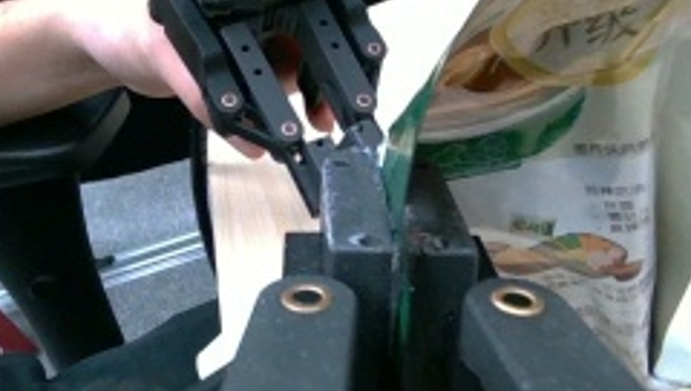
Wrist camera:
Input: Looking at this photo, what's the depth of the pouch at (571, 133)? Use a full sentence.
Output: The camera sees the pouch at (571, 133) at a depth of 15.4 cm.
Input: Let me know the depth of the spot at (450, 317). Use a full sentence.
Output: Measured from the camera, the spot at (450, 317) is 7.8 cm away.
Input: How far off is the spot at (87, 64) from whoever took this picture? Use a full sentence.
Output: The camera is separated from the spot at (87, 64) by 32.6 cm.
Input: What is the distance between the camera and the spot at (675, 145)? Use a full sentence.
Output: From the look of it, the spot at (675, 145) is 16.6 cm from the camera.
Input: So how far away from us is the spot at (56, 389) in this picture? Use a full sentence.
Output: The range from the camera to the spot at (56, 389) is 34.3 cm.
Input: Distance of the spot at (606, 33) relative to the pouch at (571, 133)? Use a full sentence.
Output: The direct distance between the pouch at (571, 133) and the spot at (606, 33) works out to 3.6 cm.
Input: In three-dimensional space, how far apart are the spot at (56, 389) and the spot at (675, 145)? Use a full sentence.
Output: The spot at (56, 389) and the spot at (675, 145) are 32.5 cm apart.
